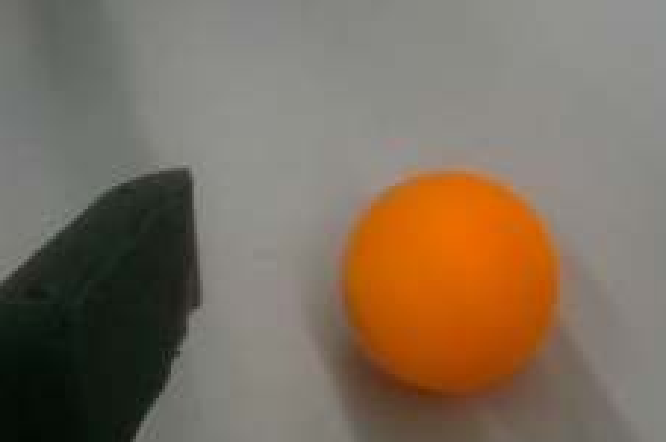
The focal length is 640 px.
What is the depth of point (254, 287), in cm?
14.5
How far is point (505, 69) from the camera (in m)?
0.180
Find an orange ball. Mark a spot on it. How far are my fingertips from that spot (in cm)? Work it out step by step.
Where the fingertips would meet: pixel (432, 199), depth ≈ 11.2 cm
Orange ball: pixel (452, 281), depth ≈ 10.6 cm
Ahead = object depth − fingertip depth = 10.6 − 11.2 = -0.6 cm
Right of the fingertips ≈ 0.3 cm
Down from the fingertips ≈ 1.3 cm
Straight-line distance = √(ahead² + right² + down²) = √((-0.6)² + 0.3² + 1.3²) = 1.5 cm
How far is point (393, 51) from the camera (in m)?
0.186
